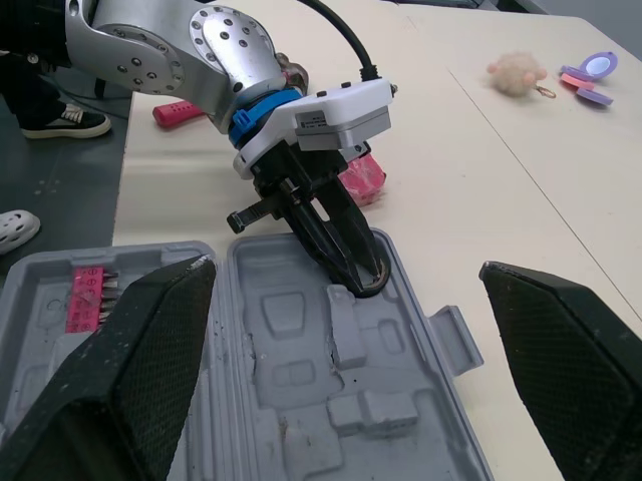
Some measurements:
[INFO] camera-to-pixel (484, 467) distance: 200 millimeters
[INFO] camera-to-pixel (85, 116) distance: 1304 millimeters
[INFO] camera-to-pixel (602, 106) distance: 540 millimeters
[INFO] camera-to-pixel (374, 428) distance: 212 millimeters
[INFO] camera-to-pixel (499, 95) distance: 508 millimeters
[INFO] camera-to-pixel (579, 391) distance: 66 millimeters
